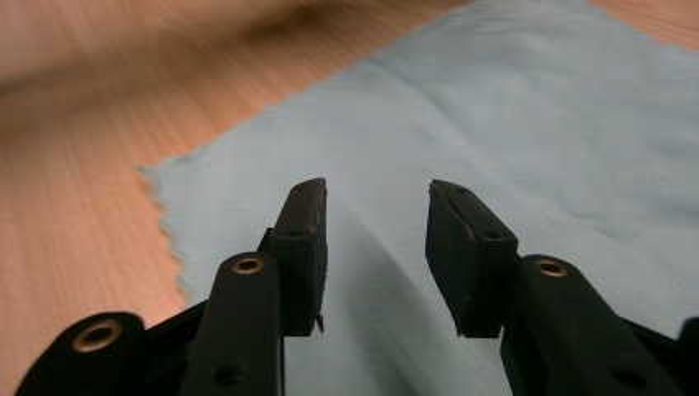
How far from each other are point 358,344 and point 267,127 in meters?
0.107

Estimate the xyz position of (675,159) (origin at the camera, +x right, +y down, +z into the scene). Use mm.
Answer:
(129, -15, 141)

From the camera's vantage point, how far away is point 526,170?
0.144 m

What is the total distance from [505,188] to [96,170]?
18.0 cm

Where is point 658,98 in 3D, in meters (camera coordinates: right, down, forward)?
(0.140, -0.045, 0.160)

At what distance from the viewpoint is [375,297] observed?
12.0 cm

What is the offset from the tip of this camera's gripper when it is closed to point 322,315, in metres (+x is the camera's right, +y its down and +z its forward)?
(-0.017, 0.032, 0.004)

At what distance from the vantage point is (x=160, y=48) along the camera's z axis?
21.9cm

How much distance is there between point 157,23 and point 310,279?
0.242 m

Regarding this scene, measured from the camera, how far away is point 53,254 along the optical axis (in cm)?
14.1

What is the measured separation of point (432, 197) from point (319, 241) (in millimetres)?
33

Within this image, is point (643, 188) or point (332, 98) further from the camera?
point (332, 98)

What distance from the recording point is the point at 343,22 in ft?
0.715

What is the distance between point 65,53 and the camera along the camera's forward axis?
22.5cm

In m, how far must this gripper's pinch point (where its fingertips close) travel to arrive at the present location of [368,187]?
0.036

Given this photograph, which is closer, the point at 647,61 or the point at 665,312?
the point at 665,312

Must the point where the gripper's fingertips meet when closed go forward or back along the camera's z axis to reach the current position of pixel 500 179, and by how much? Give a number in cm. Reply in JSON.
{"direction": "forward", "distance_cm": 3.0}

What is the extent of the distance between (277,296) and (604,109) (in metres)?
0.170

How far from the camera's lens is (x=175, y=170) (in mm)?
161

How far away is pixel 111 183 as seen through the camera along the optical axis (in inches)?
6.30

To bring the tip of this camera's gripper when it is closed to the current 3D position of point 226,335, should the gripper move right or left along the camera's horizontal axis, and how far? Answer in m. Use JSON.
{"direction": "left", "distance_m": 0.027}

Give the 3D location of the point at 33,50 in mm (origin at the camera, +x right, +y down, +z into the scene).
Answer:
(-204, -96, 231)

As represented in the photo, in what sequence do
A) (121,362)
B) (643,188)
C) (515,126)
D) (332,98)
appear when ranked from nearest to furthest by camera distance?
(121,362), (643,188), (515,126), (332,98)

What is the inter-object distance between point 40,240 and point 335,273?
12.3 cm

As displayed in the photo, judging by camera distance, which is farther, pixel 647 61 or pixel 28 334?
pixel 647 61

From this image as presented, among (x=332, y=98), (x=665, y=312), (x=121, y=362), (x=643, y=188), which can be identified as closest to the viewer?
(x=121, y=362)

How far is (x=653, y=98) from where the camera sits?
161 mm
